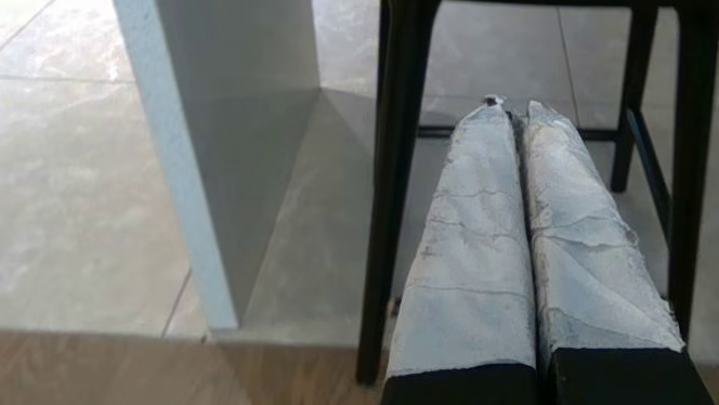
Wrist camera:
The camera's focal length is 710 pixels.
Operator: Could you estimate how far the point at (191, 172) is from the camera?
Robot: 0.829 m
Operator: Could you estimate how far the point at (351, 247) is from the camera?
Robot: 1.125 m
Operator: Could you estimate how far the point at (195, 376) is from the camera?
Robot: 0.970 m
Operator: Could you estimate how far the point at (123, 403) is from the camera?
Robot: 0.948 m
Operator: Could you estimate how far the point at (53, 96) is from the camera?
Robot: 1.490 m
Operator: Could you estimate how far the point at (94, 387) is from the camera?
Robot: 0.971 m
